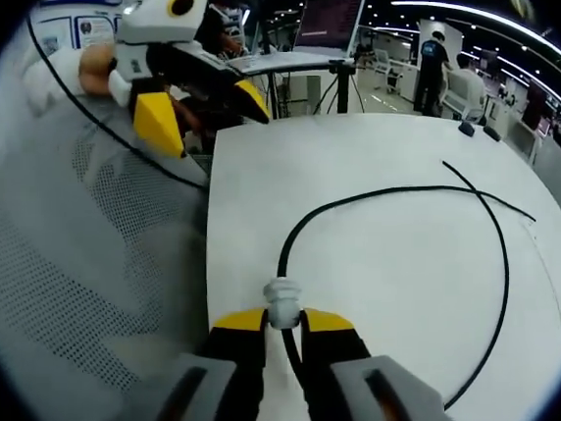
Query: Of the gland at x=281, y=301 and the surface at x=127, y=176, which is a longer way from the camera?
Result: the surface at x=127, y=176
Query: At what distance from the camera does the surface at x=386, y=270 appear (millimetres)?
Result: ~193 mm
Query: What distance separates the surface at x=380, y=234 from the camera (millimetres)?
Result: ~226 mm
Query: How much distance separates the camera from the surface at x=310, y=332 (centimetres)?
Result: ~8.2 cm
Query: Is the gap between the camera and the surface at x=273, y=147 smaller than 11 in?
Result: no
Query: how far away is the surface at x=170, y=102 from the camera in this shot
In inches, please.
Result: ~4.4 in
